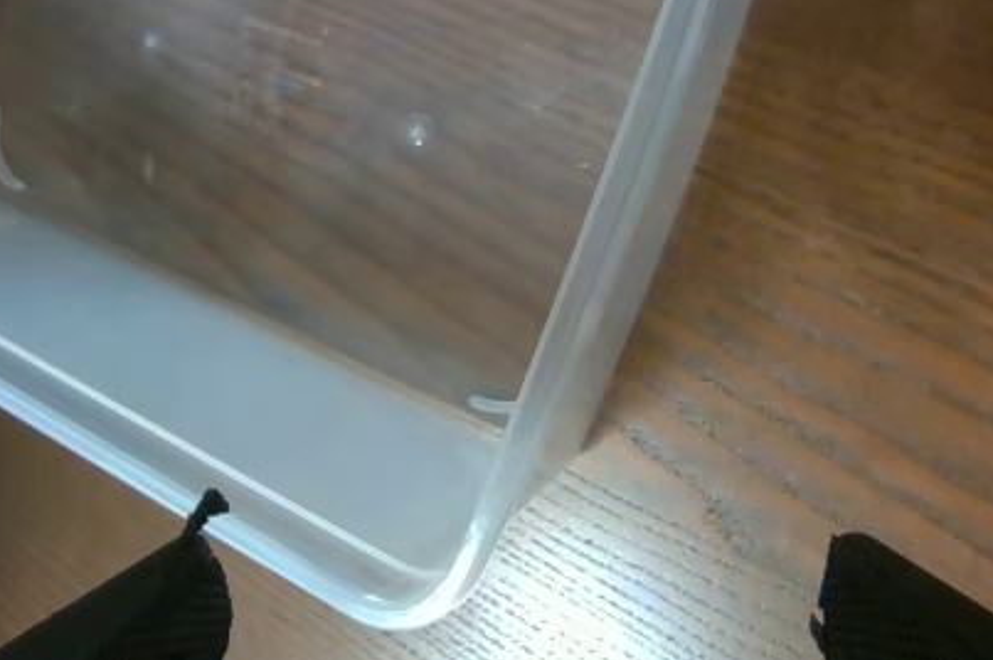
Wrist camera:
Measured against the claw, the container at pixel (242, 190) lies left.
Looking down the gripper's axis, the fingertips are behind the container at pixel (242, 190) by 7.9 inches.
